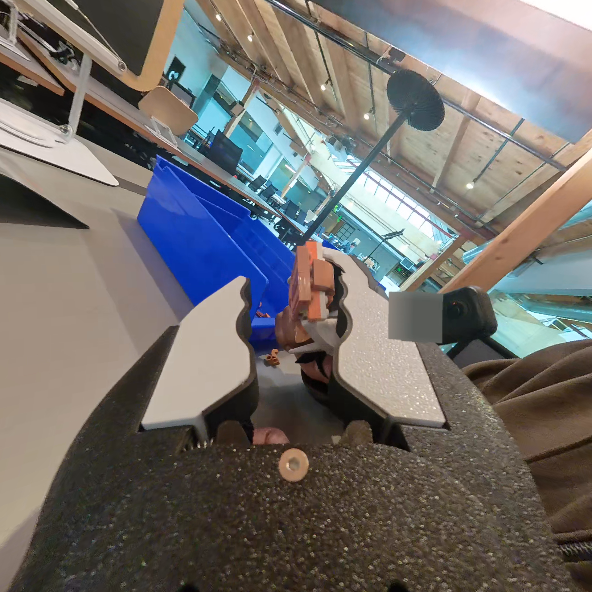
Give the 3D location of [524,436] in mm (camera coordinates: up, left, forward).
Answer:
(-133, -215, 234)

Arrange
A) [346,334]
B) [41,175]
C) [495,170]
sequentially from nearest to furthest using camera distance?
[346,334], [41,175], [495,170]

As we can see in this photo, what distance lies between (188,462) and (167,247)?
1.153 feet

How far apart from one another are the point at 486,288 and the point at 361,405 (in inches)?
75.09

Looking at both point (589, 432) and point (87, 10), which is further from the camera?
point (87, 10)

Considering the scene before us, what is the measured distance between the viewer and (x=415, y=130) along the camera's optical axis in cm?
443.7

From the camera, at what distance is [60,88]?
118.9 centimetres

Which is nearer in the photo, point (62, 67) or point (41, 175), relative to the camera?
point (41, 175)

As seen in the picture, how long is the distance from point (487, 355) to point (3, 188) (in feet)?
3.612

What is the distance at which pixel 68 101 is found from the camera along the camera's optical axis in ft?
4.576

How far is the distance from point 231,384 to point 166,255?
0.333 m

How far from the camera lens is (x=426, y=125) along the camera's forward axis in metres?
1.548

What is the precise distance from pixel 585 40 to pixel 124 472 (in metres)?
2.950

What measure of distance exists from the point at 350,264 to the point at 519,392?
0.264 metres

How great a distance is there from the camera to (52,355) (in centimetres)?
16.8

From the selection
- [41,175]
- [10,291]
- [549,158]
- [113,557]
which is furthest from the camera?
[549,158]

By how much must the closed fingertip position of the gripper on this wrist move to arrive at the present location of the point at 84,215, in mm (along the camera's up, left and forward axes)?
(90, 264, 166)

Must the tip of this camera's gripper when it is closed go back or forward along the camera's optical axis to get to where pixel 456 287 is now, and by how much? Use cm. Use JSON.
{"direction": "forward", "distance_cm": 145.8}

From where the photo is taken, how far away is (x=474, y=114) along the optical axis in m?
3.077

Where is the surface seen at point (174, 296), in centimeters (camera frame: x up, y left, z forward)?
(0.0, 15.0, 30.7)

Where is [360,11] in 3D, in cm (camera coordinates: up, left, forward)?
(237.0, -53.6, 207.2)

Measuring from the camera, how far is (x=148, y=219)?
0.373 metres

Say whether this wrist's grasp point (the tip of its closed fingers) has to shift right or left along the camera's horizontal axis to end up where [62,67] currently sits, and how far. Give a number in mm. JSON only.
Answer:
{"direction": "left", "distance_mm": 1261}

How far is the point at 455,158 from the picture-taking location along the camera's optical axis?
439.0cm

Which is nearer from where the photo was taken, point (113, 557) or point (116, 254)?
point (113, 557)

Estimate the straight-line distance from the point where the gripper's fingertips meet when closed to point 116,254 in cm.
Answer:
26.3

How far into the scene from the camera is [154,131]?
1665 millimetres
